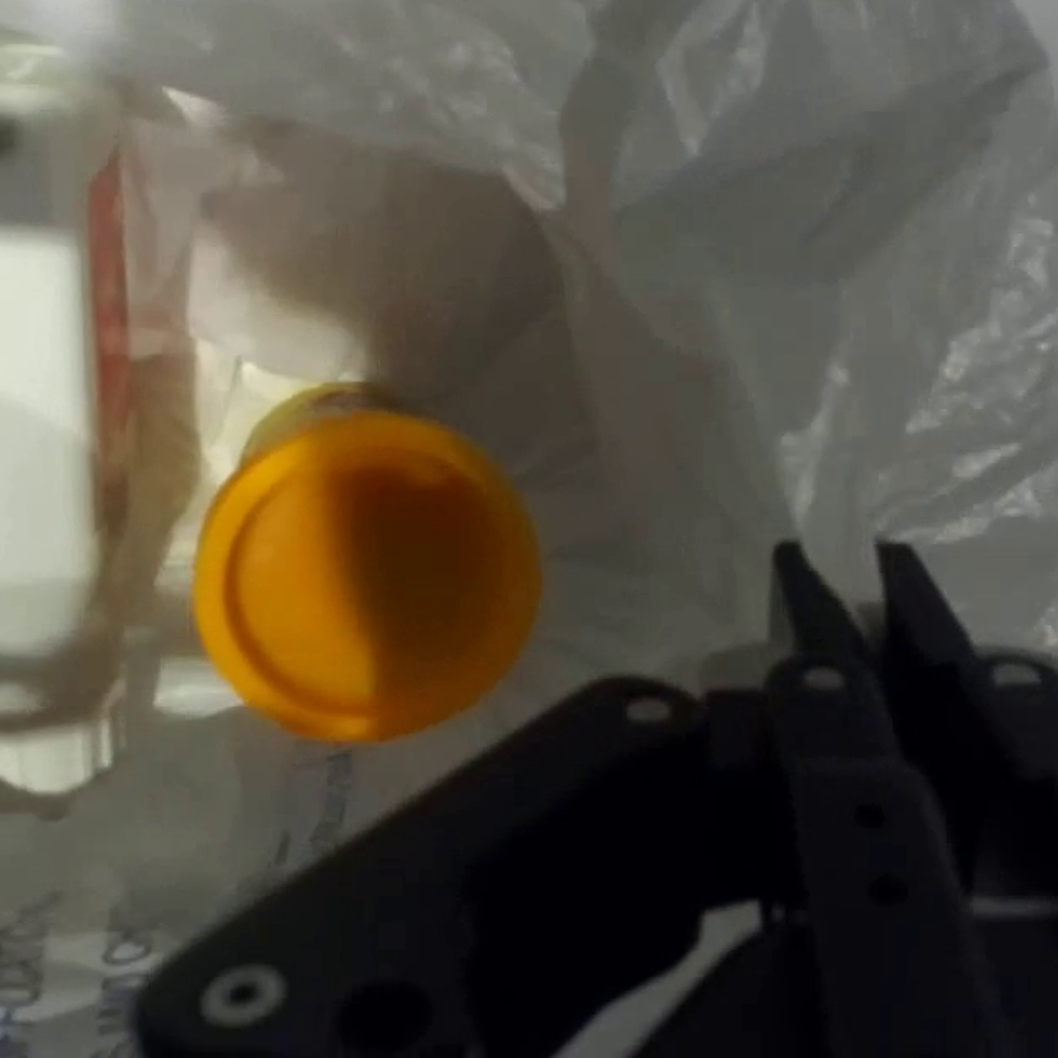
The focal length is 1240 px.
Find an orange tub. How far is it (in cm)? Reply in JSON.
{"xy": [367, 578], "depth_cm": 18.3}
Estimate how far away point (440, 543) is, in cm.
18.5
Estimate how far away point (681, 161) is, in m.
0.190
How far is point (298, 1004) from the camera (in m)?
0.084
